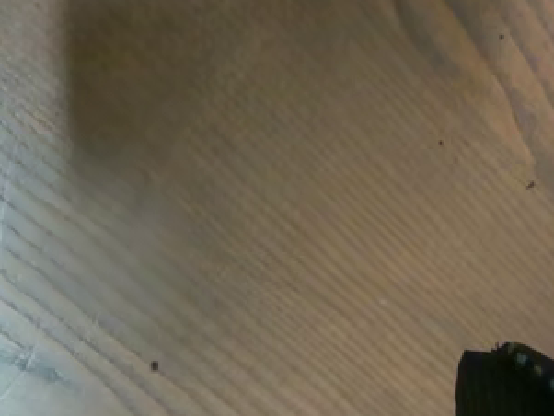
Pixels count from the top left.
which of pixel (x=483, y=392) and pixel (x=229, y=247) does the camera see from farther away pixel (x=229, y=247)
How far into the scene is pixel (x=503, y=229), counting from the camera (meters)? 0.270 m
Which has the larger distance to the camera, pixel (x=184, y=381) or pixel (x=118, y=37)? pixel (x=184, y=381)
